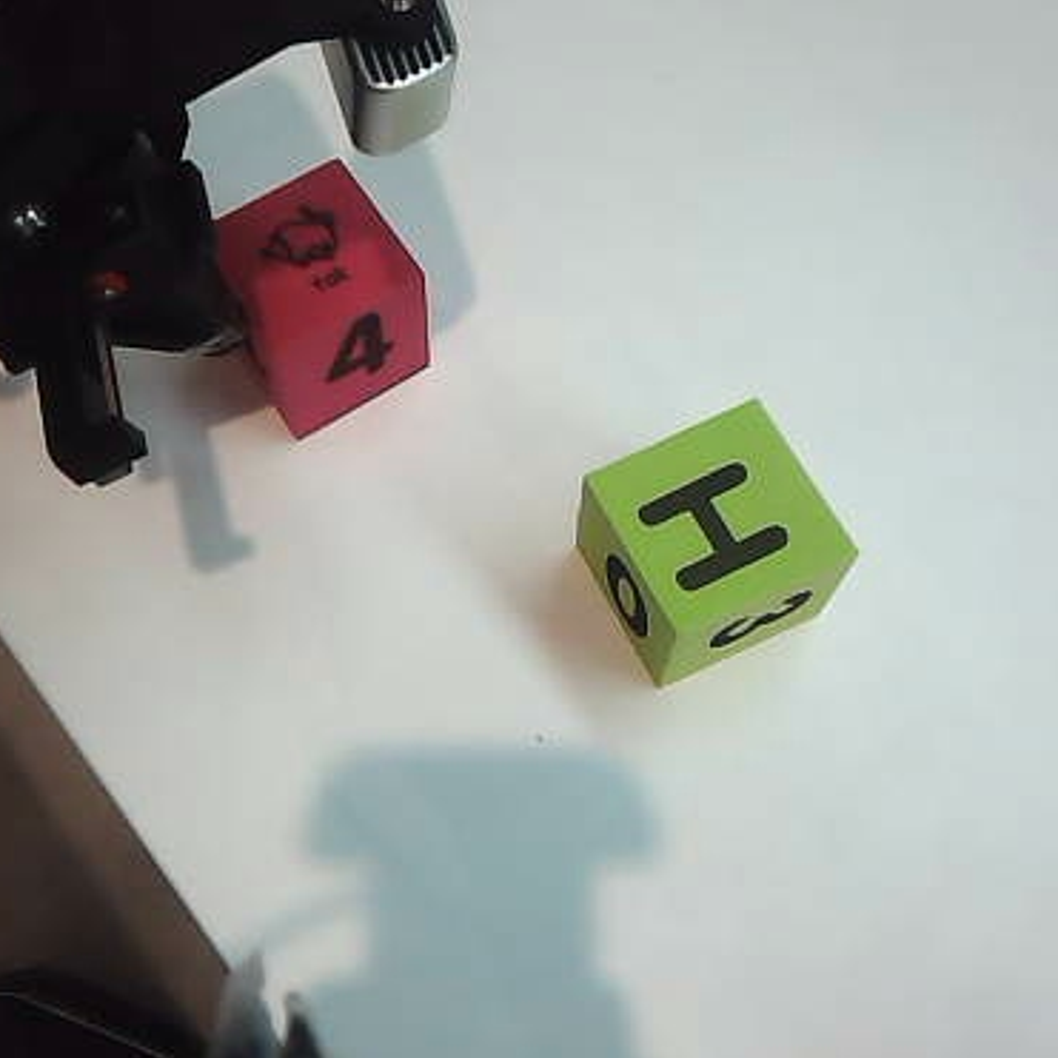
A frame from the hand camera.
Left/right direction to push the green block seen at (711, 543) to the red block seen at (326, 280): left.
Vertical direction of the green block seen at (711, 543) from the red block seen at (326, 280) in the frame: down
